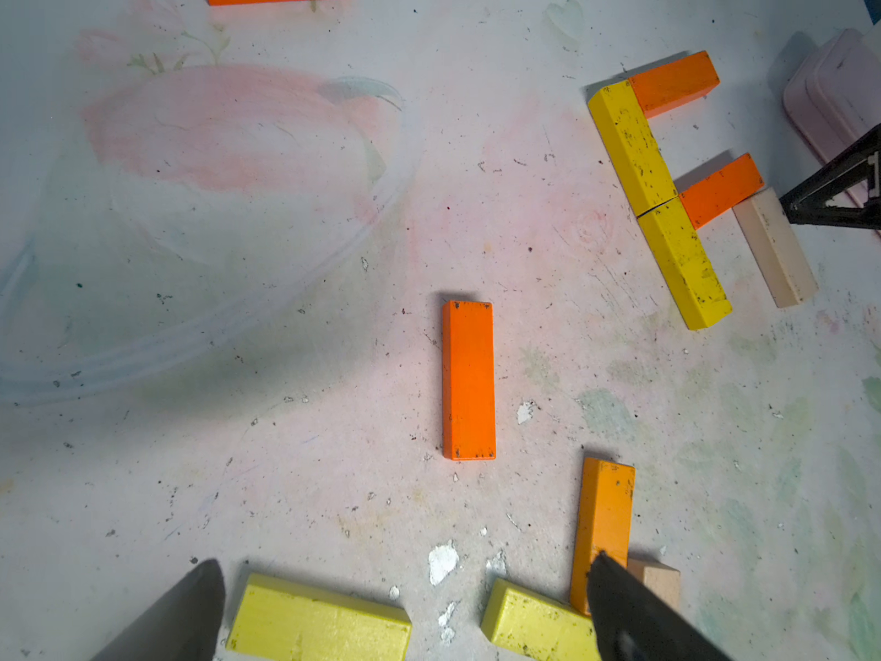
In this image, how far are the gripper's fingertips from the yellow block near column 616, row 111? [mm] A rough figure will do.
roughly 309 mm
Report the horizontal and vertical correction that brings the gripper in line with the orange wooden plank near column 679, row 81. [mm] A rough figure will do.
Move 207 mm right and 131 mm up.
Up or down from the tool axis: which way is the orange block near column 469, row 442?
In the end effector's frame, pointing straight at the orange block near column 469, row 442 requires the gripper to move down.
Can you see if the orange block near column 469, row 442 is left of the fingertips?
no
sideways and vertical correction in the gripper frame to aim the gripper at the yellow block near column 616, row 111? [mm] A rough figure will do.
Move the gripper 151 mm right and 110 mm up.
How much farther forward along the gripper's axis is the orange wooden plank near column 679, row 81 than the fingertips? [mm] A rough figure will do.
About 275 mm.
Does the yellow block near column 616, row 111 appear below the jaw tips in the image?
No.
